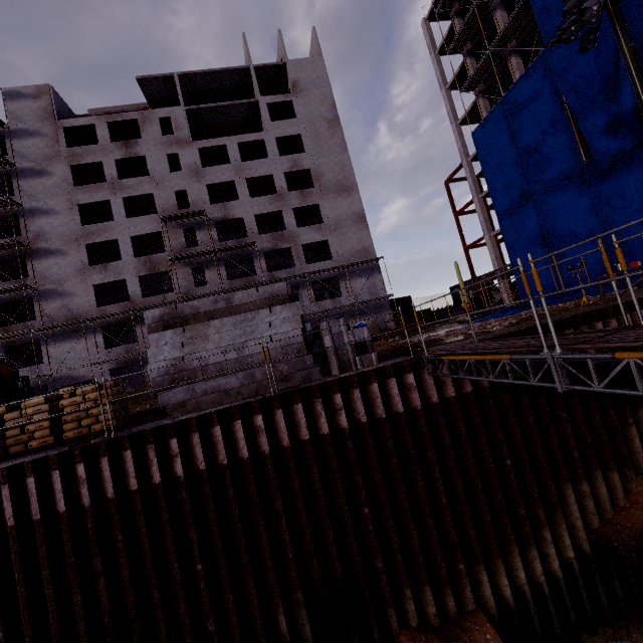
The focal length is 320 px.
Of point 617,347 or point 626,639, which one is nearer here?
point 617,347

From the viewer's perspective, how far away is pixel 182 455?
749 cm

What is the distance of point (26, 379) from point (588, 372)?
17830 millimetres

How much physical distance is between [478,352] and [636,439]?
22.9ft

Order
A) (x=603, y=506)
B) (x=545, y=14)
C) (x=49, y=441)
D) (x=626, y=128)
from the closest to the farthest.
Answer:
(x=49, y=441), (x=603, y=506), (x=626, y=128), (x=545, y=14)

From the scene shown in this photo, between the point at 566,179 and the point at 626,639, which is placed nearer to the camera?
the point at 626,639

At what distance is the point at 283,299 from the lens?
9539 mm

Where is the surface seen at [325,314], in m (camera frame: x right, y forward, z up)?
(0.36, 32.62, 0.66)

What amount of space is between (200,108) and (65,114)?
1393 centimetres

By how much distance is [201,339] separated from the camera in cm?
848

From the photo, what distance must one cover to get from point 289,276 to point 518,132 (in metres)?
21.5

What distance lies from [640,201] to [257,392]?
2273cm

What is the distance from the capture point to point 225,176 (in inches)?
1296

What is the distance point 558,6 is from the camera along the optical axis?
19312 millimetres

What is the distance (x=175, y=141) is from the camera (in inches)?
1284

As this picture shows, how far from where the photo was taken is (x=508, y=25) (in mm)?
23109

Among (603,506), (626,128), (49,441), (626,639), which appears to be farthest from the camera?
(626,128)

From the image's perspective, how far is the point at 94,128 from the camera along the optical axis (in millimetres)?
32875

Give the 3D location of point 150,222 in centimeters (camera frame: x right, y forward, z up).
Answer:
(-1671, 3136, 965)

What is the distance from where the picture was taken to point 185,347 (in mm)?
8398

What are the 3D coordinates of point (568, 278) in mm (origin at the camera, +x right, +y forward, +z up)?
(17382, 22656, 3009)

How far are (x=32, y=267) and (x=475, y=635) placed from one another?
38.9m

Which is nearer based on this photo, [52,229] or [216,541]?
[216,541]
